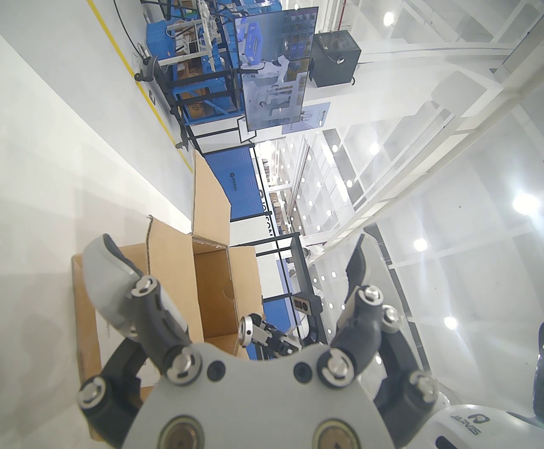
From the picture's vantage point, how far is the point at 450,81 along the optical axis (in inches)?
111.21

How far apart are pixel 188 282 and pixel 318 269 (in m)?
7.595

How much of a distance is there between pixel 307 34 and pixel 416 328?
6.156m

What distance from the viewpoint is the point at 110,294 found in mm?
84

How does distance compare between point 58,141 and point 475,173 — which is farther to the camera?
point 475,173

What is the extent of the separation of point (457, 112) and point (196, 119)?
150.67 inches

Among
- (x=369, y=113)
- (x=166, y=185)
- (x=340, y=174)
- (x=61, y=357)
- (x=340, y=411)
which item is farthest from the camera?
(x=340, y=174)

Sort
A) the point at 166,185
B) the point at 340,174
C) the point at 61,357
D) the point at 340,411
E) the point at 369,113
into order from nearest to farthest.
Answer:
the point at 340,411
the point at 61,357
the point at 166,185
the point at 369,113
the point at 340,174

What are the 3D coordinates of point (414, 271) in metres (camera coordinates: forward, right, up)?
(4.701, 3.679, -1.040)

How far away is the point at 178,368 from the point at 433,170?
544.3 centimetres

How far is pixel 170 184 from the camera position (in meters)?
2.235

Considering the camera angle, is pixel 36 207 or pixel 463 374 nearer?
pixel 36 207

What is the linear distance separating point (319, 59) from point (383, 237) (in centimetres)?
460.6

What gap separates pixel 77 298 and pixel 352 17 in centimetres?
630.2

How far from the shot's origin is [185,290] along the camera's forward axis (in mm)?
275

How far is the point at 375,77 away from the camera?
2978 mm

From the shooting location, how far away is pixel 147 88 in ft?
6.631

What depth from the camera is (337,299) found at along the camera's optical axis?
21.522 feet

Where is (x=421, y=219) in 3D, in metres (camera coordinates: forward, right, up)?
(4.377, 3.588, 0.199)

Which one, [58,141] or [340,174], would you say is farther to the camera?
[340,174]

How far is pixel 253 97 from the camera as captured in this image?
8.257 feet

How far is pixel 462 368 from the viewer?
3.708m

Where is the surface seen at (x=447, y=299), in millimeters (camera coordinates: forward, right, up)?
(3953, 3850, -1474)
